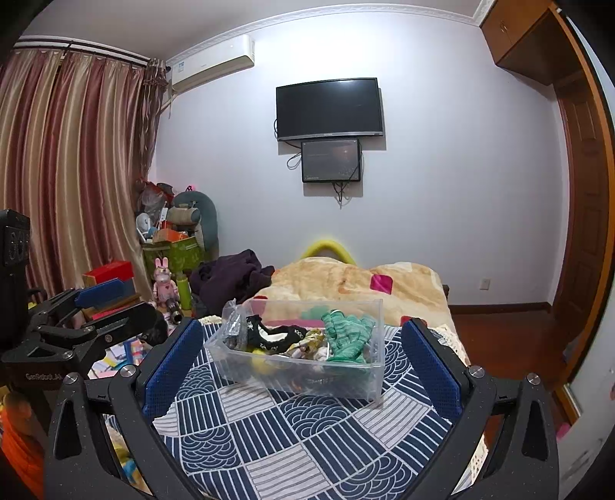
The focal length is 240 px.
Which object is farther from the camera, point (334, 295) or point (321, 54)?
point (321, 54)

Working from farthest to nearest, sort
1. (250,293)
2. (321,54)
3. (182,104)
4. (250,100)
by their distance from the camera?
(182,104) > (250,100) > (321,54) > (250,293)

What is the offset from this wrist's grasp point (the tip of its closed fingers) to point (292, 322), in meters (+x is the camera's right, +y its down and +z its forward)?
(-0.017, 0.093, 0.321)

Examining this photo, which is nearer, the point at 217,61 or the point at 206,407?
the point at 206,407

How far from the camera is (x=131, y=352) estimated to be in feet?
2.15

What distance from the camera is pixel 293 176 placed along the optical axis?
1.65m

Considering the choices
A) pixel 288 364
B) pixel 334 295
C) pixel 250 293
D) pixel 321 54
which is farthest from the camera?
pixel 321 54

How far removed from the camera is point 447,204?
1388mm

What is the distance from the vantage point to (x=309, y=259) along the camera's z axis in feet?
3.39

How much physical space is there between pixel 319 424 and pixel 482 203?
5.762 ft

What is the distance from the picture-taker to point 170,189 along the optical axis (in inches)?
71.69

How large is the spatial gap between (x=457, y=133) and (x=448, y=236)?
745 mm

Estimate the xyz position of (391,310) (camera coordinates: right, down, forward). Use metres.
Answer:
(0.284, 0.170, 0.691)

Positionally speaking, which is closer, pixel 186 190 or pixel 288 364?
pixel 288 364

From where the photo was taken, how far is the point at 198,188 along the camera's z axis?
6.153 feet

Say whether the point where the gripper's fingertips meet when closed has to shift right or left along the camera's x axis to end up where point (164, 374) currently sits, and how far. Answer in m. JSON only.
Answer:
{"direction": "left", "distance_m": 0.053}

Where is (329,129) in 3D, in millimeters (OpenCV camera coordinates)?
(196, -841, 1417)

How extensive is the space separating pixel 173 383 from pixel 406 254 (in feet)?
5.56

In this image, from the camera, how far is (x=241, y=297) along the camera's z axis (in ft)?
2.87

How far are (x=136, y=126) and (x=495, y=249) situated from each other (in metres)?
3.20

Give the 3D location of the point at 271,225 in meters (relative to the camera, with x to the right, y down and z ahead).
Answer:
(-0.217, -0.224, 1.791)

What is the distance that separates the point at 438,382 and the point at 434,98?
1.84 metres

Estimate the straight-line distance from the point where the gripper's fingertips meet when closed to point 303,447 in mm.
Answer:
203

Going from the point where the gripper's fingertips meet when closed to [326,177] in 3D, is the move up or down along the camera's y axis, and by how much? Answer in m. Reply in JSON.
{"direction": "up", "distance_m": 0.555}

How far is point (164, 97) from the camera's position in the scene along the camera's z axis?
1.72 m

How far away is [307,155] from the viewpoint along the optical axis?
150.3cm

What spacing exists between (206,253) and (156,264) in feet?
2.46
